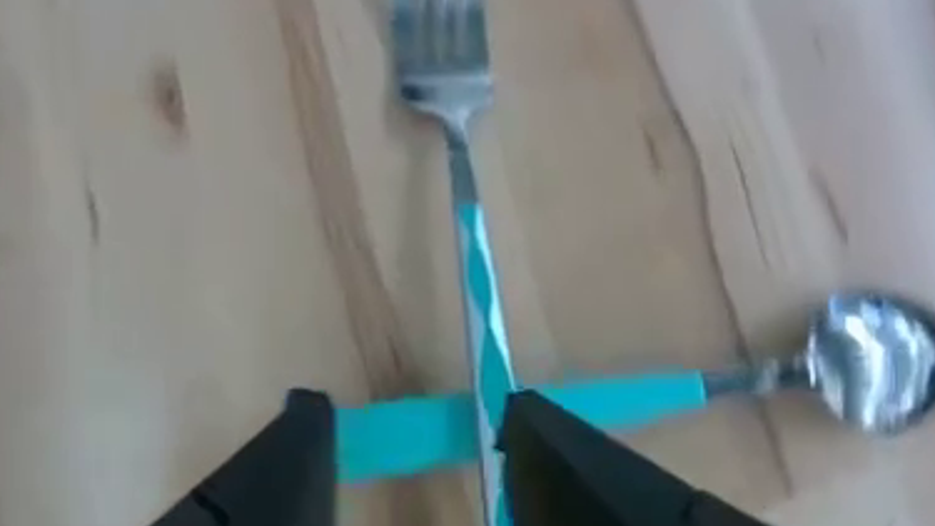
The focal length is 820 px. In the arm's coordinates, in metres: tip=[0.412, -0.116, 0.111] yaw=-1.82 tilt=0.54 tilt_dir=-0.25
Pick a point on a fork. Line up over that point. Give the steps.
Fork: at (445, 76)
Where the gripper would land: (400, 440)
Error right in the picture ~ 0.013 m
Error up in the picture ~ 0.106 m
Picture right, in the arm's axes = (cos(yaw), sin(yaw)) = (cos(-1.82), sin(-1.82)) = (-0.247, -0.969)
Picture up, in the arm's axes = (-sin(yaw), cos(yaw)) = (0.969, -0.247)
Move = error right * picture right + error up * picture up = 0.013 * (-0.247, -0.969) + 0.106 * (0.969, -0.247) = (0.100, -0.039) m
New position = tip + move = (0.412, -0.116) + (0.100, -0.039) = (0.512, -0.155) m
Length of the move = sqrt(0.100**2 + (-0.039)**2) = 0.107 m
Lined up before moving (within 0.02 m)? 0.107 >= 0.02, so no
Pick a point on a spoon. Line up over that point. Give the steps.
Spoon: at (871, 360)
Where the gripper would land: (400, 440)
Error right in the picture ~ 0.134 m
Error up in the picture ~ 0.023 m
Picture right, in the arm's axes = (cos(yaw), sin(yaw)) = (cos(-1.82), sin(-1.82)) = (-0.247, -0.969)
Picture up, in the arm's axes = (-sin(yaw), cos(yaw)) = (0.969, -0.247)
Move = error right * picture right + error up * picture up = 0.134 * (-0.247, -0.969) + 0.023 * (0.969, -0.247) = (-0.011, -0.136) m
New position = tip + move = (0.412, -0.116) + (-0.011, -0.136) = (0.401, -0.252) m
Length of the move = sqrt((-0.011)**2 + (-0.136)**2) = 0.136 m
Lined up before moving (within 0.02 m)? 0.136 >= 0.02, so no
